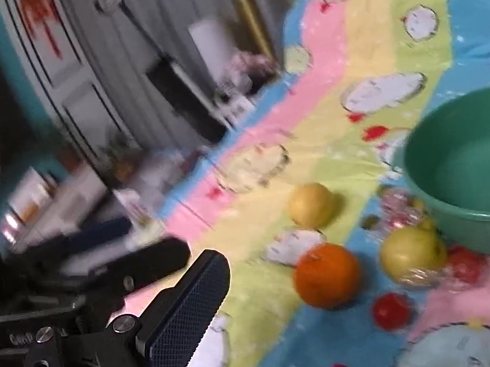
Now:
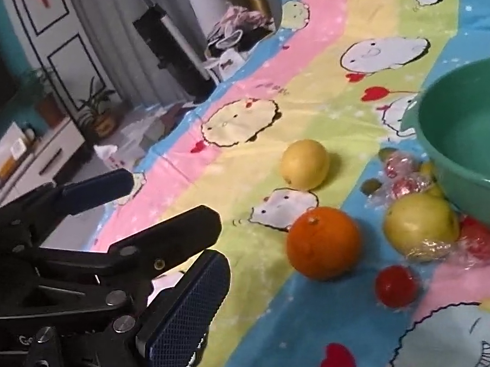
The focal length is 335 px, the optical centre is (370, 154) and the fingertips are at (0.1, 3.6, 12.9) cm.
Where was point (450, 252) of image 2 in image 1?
[438, 278]
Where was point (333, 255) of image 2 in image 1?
[335, 286]
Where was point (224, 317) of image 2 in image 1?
[242, 345]
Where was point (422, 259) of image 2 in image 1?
[414, 286]
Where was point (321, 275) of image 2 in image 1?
[325, 304]
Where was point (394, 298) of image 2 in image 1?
[390, 322]
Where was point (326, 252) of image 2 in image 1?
[329, 283]
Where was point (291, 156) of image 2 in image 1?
[297, 198]
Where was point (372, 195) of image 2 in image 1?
[371, 230]
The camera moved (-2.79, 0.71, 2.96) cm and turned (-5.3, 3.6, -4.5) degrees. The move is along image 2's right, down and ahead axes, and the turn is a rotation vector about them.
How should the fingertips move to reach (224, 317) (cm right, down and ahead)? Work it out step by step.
Match in image 1: (242, 345)
Lens distortion: too large to triangulate
Estimated depth ≈ 25.4 cm
Right of the camera ≈ -13.0 cm
Down from the camera ≈ 14.6 cm
From the fingertips = (right, down, depth) − fingertips = (-13.0, 14.6, 25.4) − (0.1, 3.6, 12.9) = (-13.1, 11.0, 12.5) cm
Would the fingertips close on that exact spot? no
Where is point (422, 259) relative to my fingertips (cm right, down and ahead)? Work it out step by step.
Match in image 1: (414, 286)
Lens distortion: small
With the camera's turn undone = (414, 286) rotated by (5.3, -3.6, 4.5) degrees = (383, 253)
Disparity in x = 383 − 422 = -39 px
Pixels from centre = 383 − 370 = 13 px
Depth = (focal length × move right − pixels from centre × move ahead) / disparity = (335 × (-2.79) − 13 × 2.96) / (-39) = (-934.65 − 38.48) / (-39) = -973.13 / (-39) = 25.0 cm
Right of the camera ≈ 4.1 cm
Down from the camera ≈ 8.2 cm
From the fingertips = (right, down, depth) − fingertips = (4.1, 8.2, 25.0) − (0.1, 3.6, 12.9) = (4.0, 4.6, 12.1) cm
Would the fingertips close on that exact spot? no
